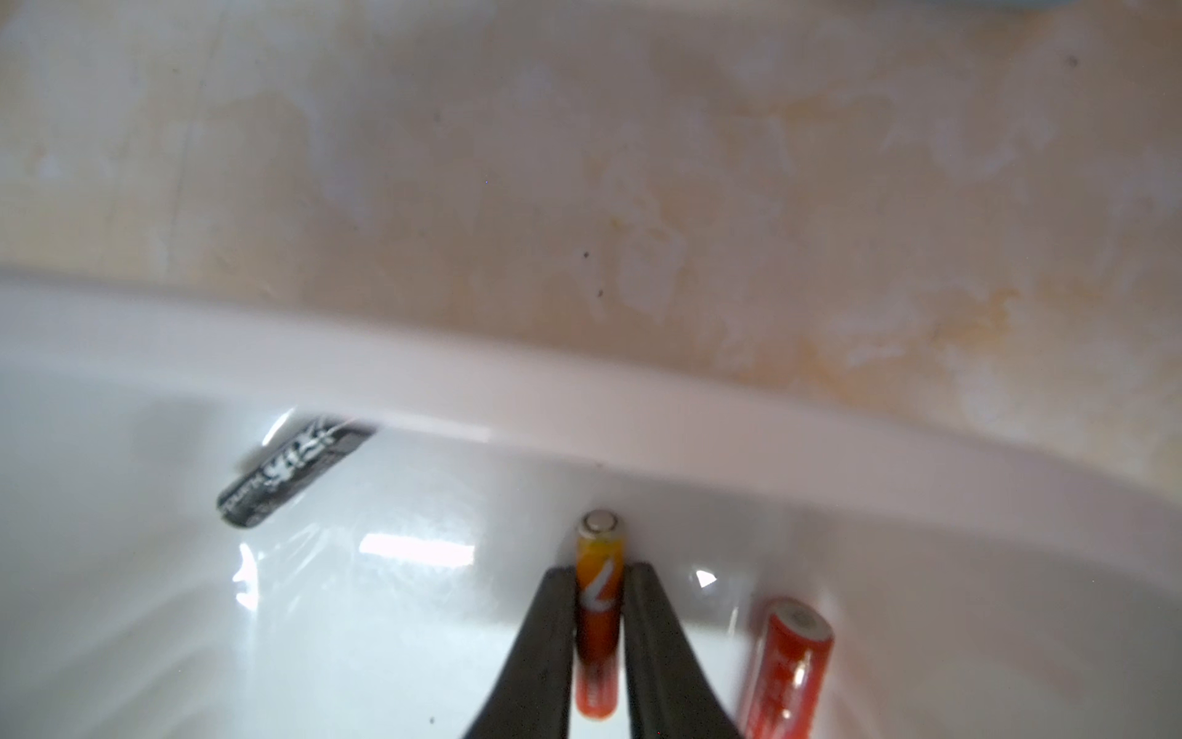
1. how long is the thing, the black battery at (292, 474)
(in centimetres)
about 3.2 centimetres
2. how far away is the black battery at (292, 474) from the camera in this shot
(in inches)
about 3.4 inches
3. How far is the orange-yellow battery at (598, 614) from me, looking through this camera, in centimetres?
about 8.5 centimetres
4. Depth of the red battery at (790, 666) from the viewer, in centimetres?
about 8.7 centimetres
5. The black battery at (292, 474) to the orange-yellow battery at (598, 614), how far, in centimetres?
about 6.9 centimetres
